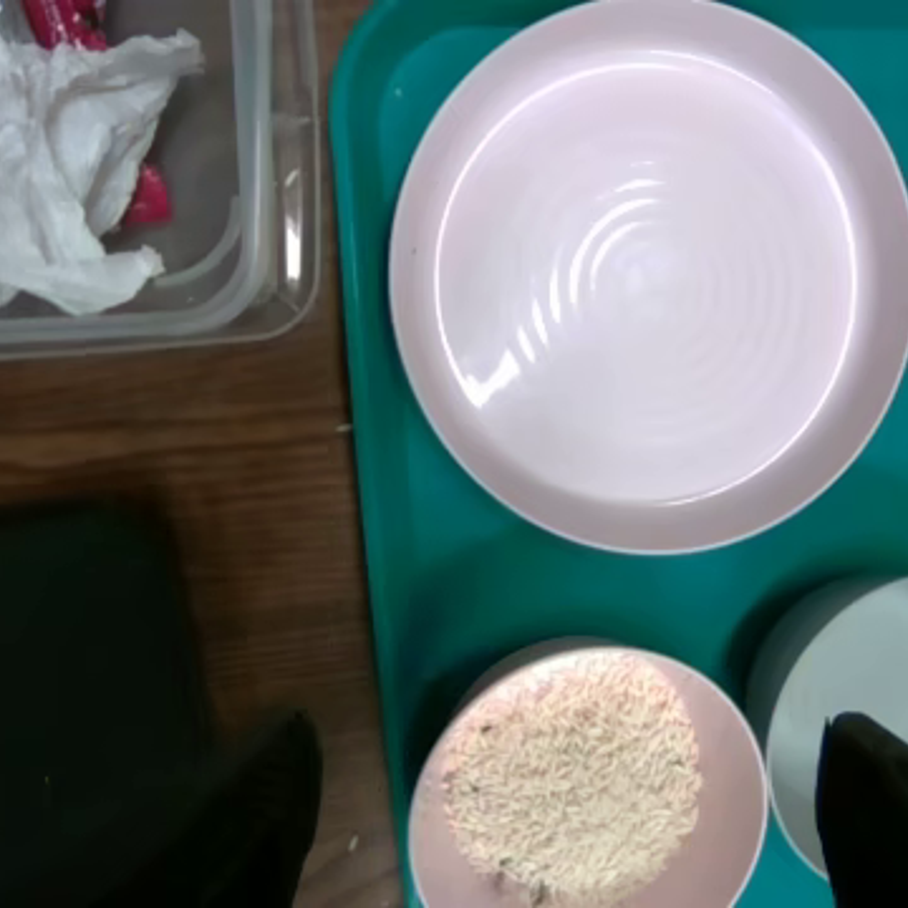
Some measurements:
On the horizontal axis of the image, the gripper is positioned relative to the white plate at <657, 240> on the left.
In image terms, the vertical direction the white tissue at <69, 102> must move to reach the white plate at <657, 240> is down.
In this photo, the way the white plate at <657, 240> must go, left or right, to reach the white tissue is left.
